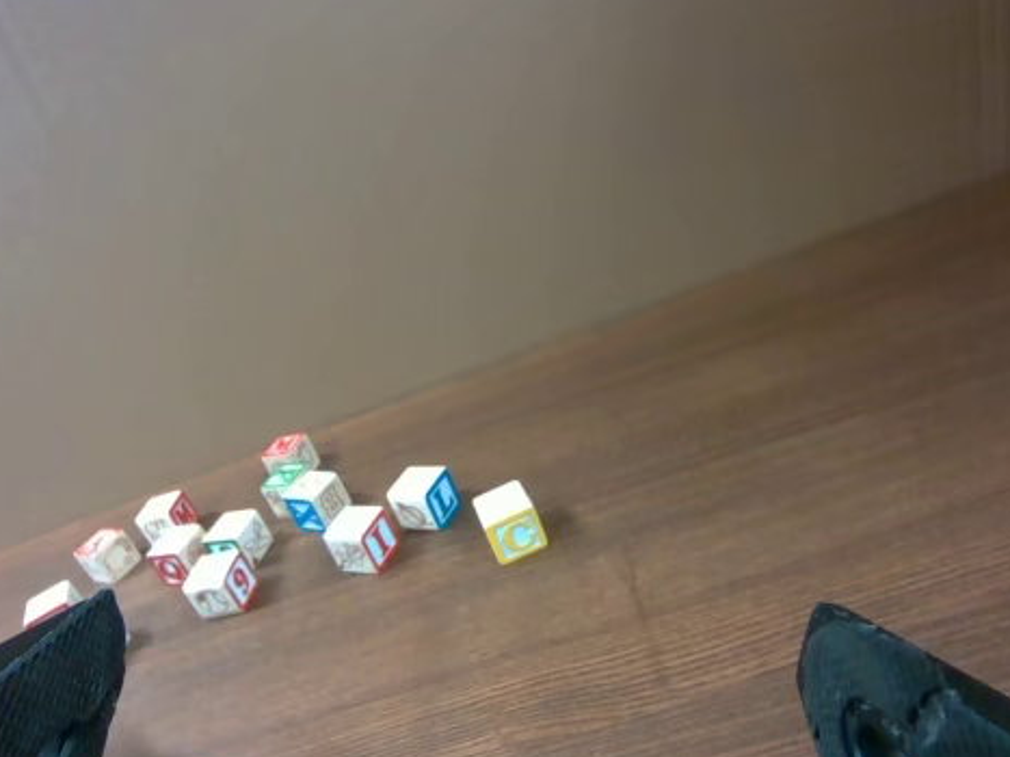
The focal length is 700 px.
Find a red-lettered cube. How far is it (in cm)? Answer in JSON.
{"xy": [174, 554], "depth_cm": 48.4}
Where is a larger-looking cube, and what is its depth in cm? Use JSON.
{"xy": [422, 496], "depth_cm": 43.4}
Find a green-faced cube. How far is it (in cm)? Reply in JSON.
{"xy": [241, 533], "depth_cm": 47.5}
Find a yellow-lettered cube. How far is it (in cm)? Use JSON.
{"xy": [505, 511], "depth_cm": 38.5}
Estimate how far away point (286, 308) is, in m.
0.606
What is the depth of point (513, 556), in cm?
39.1
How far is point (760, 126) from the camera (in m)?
0.576
